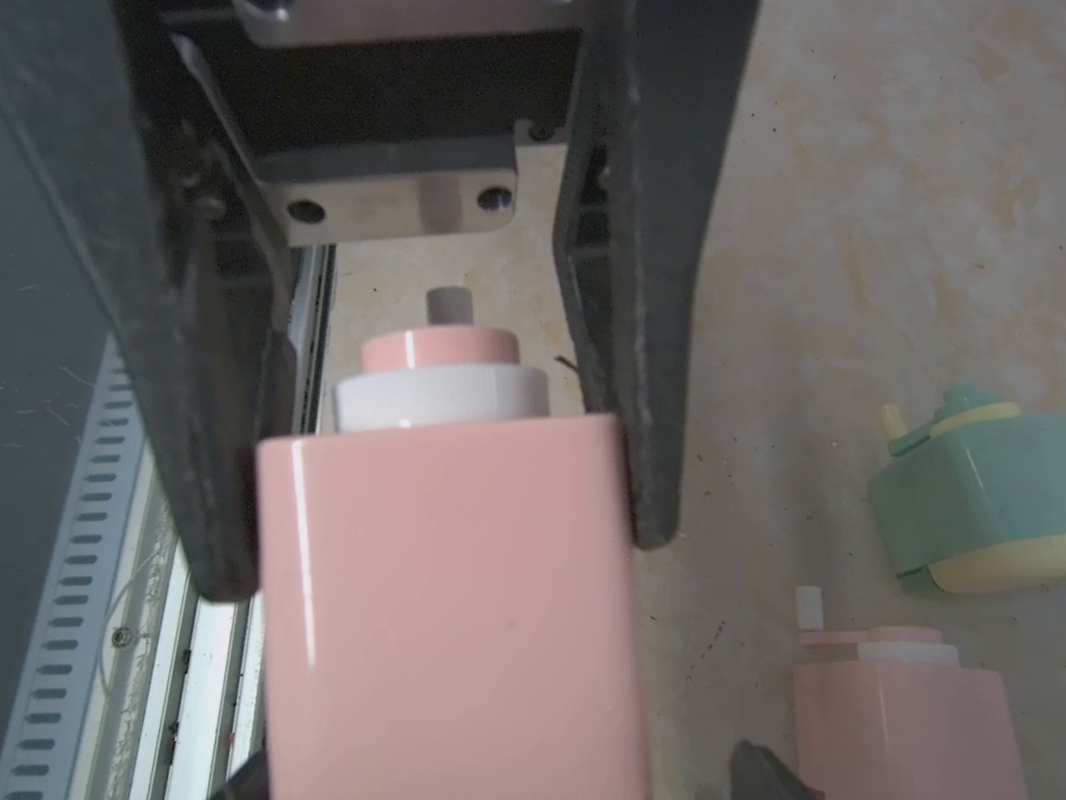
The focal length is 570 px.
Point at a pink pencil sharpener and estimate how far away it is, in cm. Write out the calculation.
Position in the image: (453, 667)
Edges: (265, 612), (634, 590)
Size in the image = sqrt((634 - 265)^2 + (612 - 590)^2) = 370 px
True size ≈ 4.8 cm
Depth = focal length * true size / size in the image = 570 * 4.8 / 370 = 7.4 cm
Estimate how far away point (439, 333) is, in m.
0.078
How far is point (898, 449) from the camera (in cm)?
30.2
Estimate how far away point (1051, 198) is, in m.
0.371
